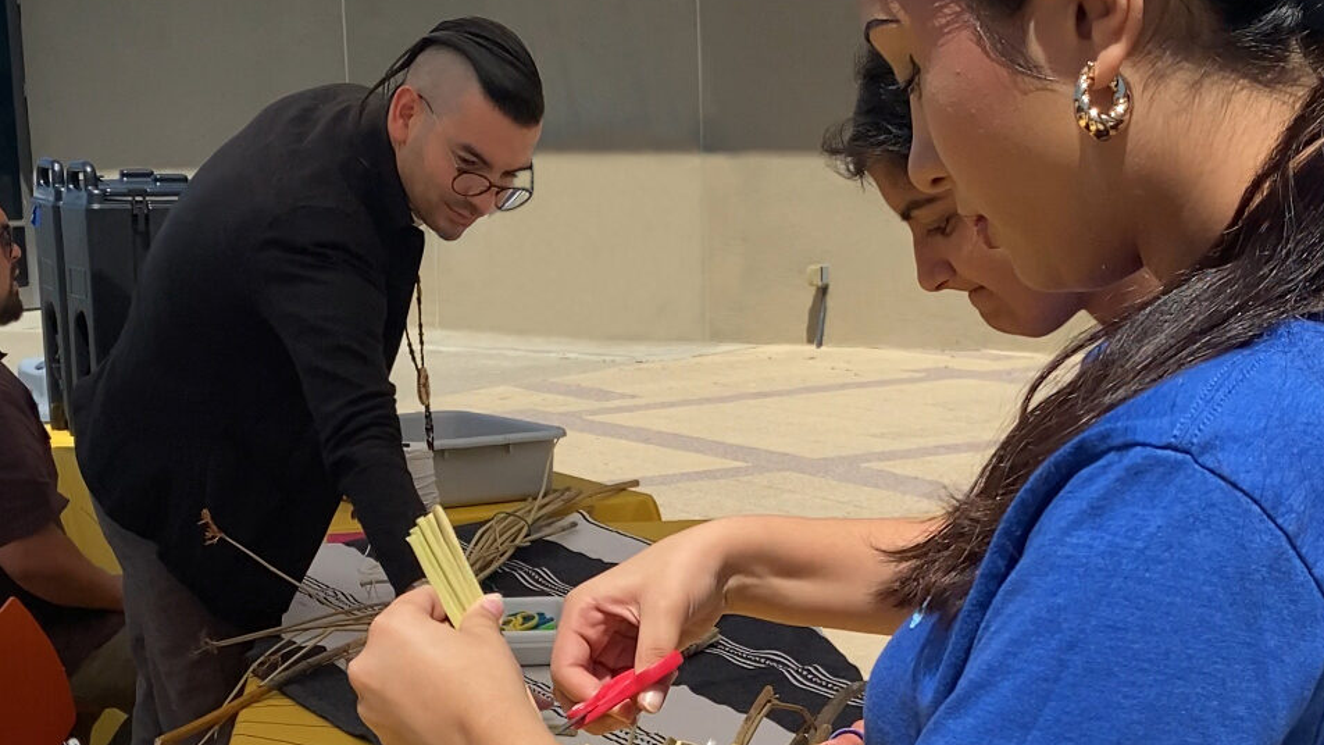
depth of the black and white patterned cloth: 2.6m
depth of the spot at 1181,156: 1.6m
depth of the spot at 318,186: 2.9m
depth of the spot at 839,577: 2.0m
depth of the spot at 186,588: 3.2m
